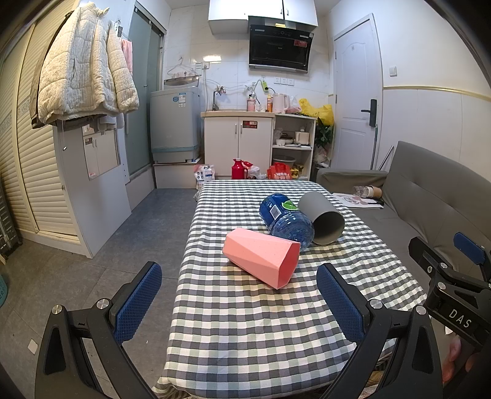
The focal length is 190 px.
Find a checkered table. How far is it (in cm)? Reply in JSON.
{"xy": [245, 322], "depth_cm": 19.0}
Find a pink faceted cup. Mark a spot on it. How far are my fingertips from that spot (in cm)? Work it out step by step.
Where the fingertips would meet: pixel (238, 259), depth ~ 13.1 cm
Pink faceted cup: pixel (261, 257), depth ~ 22.3 cm
Forward = object depth - fingertip depth = 22.3 - 13.1 = 9.2 cm
Right of the fingertips ~ 2.8 cm
Down from the fingertips ~ 2.2 cm
Straight-line distance = sqrt(forward**2 + right**2 + down**2) = sqrt(9.2**2 + 2.8**2 + 2.2**2) = 9.9 cm
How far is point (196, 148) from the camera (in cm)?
191.6
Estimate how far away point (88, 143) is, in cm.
83.8
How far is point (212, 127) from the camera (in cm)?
180.6
